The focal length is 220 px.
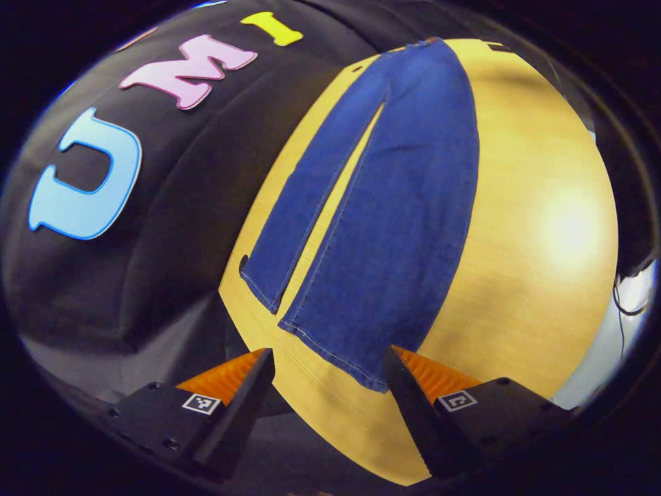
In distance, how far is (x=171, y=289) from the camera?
46.2cm

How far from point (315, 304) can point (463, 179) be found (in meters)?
0.258

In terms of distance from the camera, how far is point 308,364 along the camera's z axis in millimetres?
262

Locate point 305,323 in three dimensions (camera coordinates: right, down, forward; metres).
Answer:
(-0.034, 0.118, 0.287)

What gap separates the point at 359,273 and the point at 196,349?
581 millimetres

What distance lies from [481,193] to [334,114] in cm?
46.9

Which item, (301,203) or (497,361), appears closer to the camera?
(497,361)

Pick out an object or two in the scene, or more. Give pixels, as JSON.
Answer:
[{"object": "pale wooden table", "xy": [534, 226]}]

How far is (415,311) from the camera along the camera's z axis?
0.192 meters

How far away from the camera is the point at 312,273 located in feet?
1.043

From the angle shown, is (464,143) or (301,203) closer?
(464,143)

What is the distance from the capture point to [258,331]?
37.9 cm

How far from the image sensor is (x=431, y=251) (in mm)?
203

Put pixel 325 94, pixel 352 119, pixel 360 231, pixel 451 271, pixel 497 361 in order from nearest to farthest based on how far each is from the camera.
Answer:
pixel 497 361 < pixel 451 271 < pixel 360 231 < pixel 352 119 < pixel 325 94

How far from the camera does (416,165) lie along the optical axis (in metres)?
0.254

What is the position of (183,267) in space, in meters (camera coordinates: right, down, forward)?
(-0.391, 0.058, 0.491)

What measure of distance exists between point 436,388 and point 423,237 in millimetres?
171

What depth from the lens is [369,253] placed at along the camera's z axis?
0.857 ft
